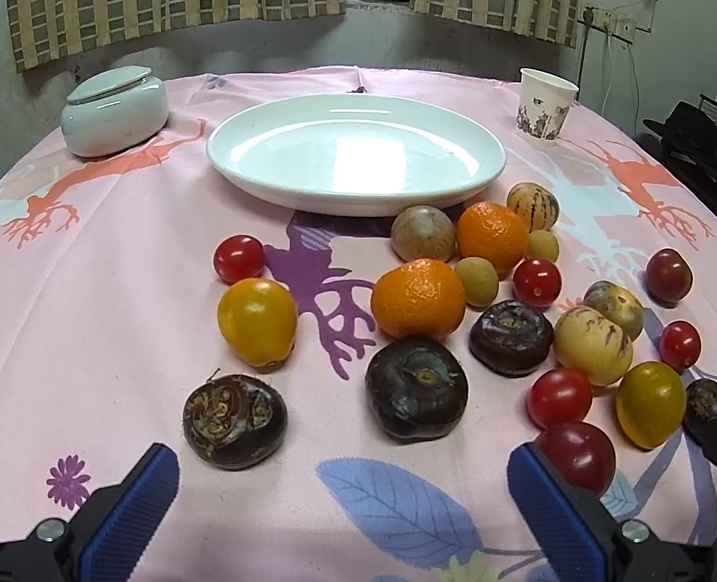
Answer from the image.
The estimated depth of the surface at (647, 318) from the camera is 229 millimeters.
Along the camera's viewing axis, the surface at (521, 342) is 182 millimeters out.
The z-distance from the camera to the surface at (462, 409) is 162 millimeters.
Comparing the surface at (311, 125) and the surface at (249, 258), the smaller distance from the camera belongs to the surface at (249, 258).
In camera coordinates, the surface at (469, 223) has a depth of 235 millimeters.
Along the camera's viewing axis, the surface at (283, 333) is 181 millimeters out.
